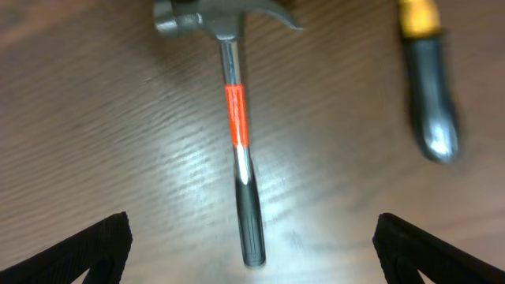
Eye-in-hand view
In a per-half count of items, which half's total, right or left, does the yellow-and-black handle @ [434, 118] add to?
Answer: right
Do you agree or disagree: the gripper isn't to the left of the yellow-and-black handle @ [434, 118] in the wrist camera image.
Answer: disagree
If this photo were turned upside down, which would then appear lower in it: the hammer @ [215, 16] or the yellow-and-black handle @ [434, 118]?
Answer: the hammer
